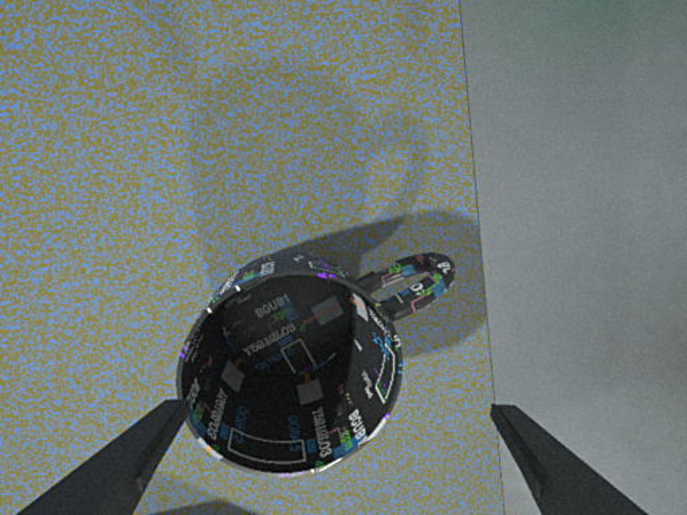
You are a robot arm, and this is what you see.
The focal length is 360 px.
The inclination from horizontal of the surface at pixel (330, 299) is 0 deg.
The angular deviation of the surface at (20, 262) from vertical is 90 deg.
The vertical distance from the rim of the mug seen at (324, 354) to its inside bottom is 0.065 metres.
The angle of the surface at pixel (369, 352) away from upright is 4 deg.
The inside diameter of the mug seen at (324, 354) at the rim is 0.079 metres.
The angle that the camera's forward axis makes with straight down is 15 deg.
